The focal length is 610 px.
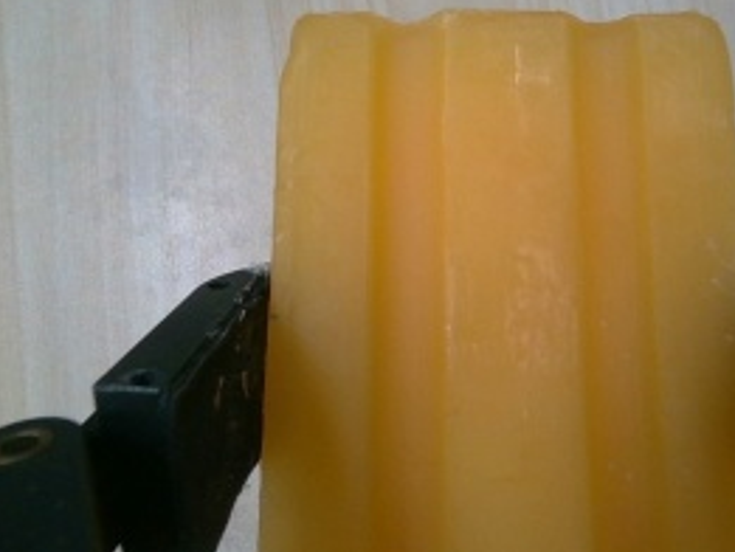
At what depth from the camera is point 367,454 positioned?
0.08 metres

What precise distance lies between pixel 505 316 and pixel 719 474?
33mm

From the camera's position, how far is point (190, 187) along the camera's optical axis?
18.8 centimetres

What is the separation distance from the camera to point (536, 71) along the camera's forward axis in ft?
0.27

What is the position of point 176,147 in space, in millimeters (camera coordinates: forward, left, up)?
(190, 57, 39)

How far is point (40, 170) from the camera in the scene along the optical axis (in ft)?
0.64

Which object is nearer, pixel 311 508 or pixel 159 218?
pixel 311 508

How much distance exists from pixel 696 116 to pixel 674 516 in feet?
0.17

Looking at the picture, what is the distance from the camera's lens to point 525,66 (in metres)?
0.08

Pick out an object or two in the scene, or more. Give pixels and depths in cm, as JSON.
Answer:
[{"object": "toy", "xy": [505, 314], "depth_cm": 7.7}]

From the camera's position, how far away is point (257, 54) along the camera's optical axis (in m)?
0.19

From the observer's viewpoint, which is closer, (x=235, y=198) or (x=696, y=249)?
(x=696, y=249)

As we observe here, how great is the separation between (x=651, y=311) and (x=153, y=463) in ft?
0.20

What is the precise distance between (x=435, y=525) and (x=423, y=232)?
0.04m

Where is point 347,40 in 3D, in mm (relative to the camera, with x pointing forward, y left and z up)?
(86, 3, 33)

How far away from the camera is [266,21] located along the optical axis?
0.628ft

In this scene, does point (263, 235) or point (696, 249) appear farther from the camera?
point (263, 235)

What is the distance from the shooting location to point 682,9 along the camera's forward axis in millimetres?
175
